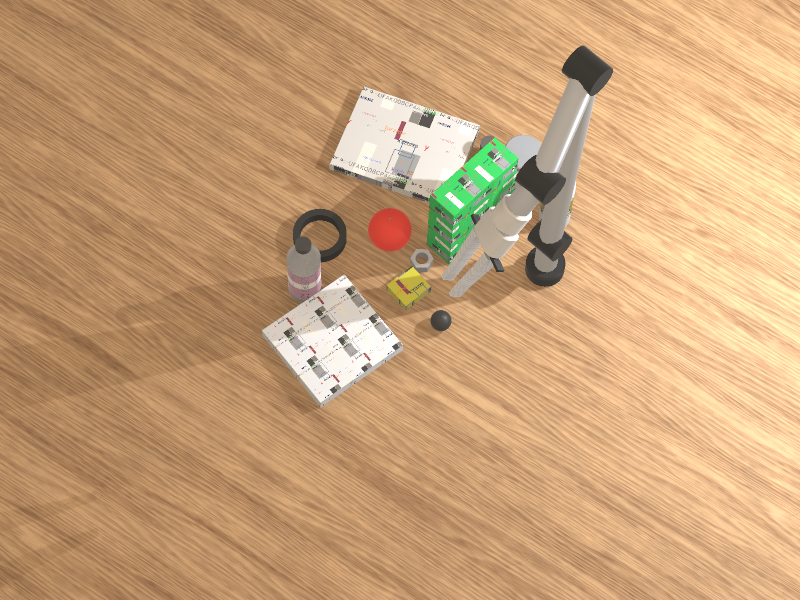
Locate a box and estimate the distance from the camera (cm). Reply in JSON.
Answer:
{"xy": [469, 197], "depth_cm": 433.9}

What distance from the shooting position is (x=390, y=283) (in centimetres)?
446.6

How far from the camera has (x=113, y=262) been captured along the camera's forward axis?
4.499 m

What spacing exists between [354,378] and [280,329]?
0.170m

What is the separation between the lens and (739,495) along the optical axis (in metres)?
4.328

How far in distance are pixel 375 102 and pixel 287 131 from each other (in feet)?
0.593

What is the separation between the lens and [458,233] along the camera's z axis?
4.416 meters

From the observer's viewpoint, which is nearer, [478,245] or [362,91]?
[478,245]

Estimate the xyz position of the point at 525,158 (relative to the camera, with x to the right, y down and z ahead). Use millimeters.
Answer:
(238, -268, 4497)

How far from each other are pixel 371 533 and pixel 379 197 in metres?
0.682

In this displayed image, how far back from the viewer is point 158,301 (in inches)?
175.85

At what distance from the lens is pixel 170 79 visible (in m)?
4.667

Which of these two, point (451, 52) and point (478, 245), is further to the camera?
point (451, 52)

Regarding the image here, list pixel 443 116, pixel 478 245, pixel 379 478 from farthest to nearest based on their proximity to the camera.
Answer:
pixel 443 116, pixel 379 478, pixel 478 245

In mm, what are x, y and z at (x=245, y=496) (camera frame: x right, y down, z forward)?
(-281, 357, 4308)

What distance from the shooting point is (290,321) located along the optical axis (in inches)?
174.31

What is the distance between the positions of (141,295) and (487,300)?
2.143ft

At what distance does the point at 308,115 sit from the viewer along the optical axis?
4.639m
